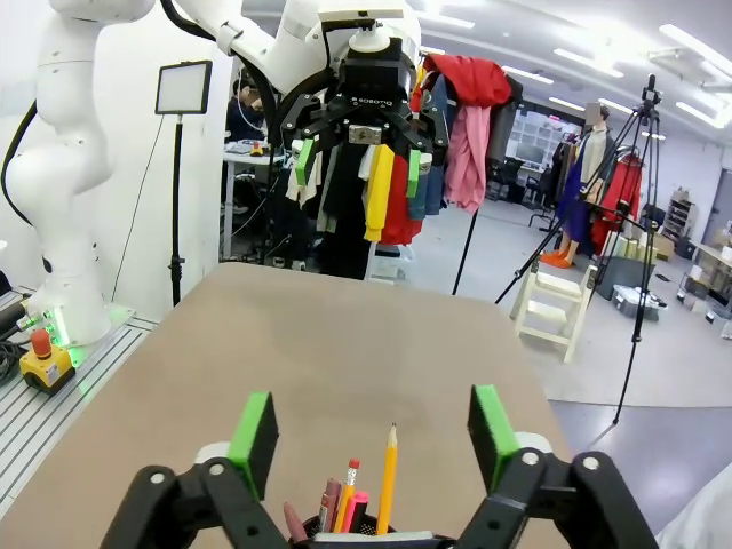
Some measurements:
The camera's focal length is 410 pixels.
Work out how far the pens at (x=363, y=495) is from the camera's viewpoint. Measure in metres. 0.26 m
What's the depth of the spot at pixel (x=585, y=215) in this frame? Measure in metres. 3.94 m
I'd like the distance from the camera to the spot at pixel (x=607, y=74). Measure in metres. 4.81 m
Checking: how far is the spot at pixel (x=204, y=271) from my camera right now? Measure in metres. 1.94 m
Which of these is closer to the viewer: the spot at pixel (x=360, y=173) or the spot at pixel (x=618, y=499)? The spot at pixel (x=618, y=499)
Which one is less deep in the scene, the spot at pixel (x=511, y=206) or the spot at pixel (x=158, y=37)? The spot at pixel (x=158, y=37)
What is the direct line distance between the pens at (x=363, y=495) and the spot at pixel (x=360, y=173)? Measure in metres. 1.62 m
